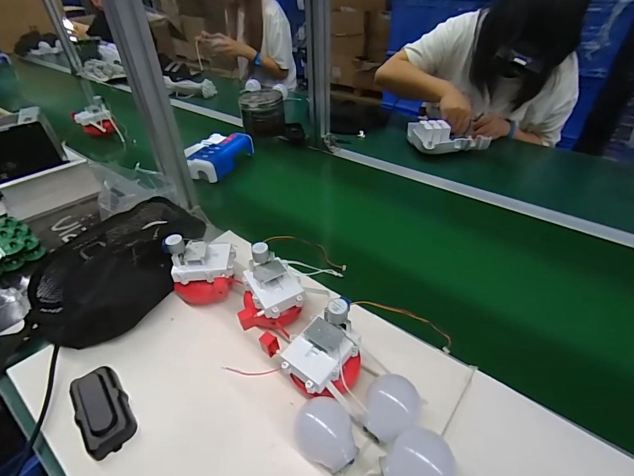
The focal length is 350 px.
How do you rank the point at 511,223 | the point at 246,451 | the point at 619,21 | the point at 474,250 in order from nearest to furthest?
1. the point at 246,451
2. the point at 511,223
3. the point at 474,250
4. the point at 619,21

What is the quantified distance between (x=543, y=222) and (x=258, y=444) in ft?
2.323

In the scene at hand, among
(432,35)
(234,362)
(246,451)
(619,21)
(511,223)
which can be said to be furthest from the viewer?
(619,21)

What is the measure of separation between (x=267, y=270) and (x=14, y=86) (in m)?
2.040

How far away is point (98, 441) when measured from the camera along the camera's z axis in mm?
380

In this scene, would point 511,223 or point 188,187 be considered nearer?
point 188,187

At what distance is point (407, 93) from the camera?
1017mm

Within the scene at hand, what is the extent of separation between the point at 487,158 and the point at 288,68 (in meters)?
1.097

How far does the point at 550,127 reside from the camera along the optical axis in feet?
3.455

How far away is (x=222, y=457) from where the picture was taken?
391 mm

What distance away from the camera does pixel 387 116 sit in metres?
1.161

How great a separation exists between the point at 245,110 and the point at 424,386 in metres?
0.859

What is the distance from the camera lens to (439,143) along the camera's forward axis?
0.915 meters

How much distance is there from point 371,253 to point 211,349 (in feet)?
2.174

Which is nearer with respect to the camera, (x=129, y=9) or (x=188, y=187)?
(x=129, y=9)

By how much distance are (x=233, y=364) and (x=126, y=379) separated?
138 mm

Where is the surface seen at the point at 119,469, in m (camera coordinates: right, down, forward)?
(-0.215, 0.251, 0.377)

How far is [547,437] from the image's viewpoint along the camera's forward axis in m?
0.377

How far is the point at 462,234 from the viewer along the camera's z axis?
909 millimetres

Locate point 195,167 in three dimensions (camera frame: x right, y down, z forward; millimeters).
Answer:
(-287, -165, 816)

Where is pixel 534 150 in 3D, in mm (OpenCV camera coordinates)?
(676, -271, 1081)

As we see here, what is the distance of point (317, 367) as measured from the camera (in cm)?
38.5
